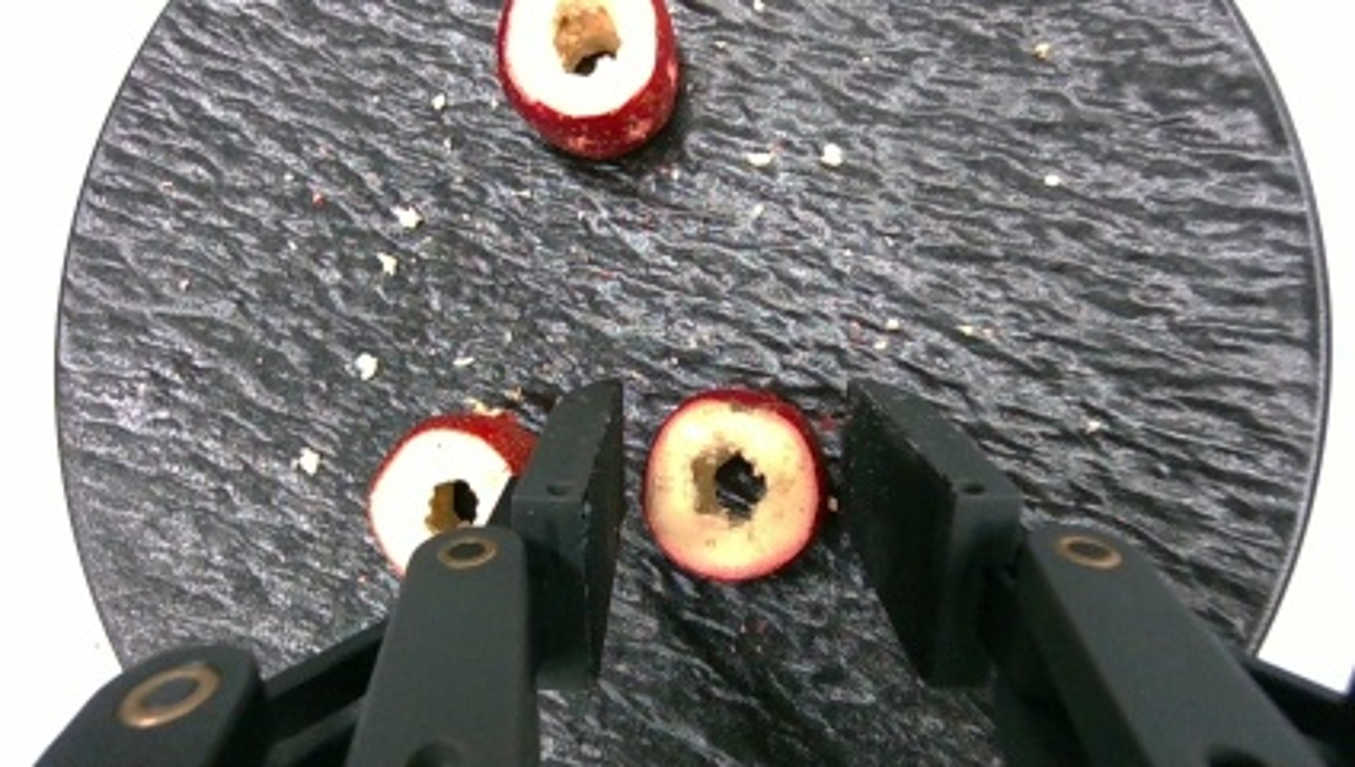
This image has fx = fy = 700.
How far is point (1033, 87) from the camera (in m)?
0.107
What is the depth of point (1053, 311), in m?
0.107
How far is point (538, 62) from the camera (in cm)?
10.9
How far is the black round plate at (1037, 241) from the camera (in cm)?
11.4
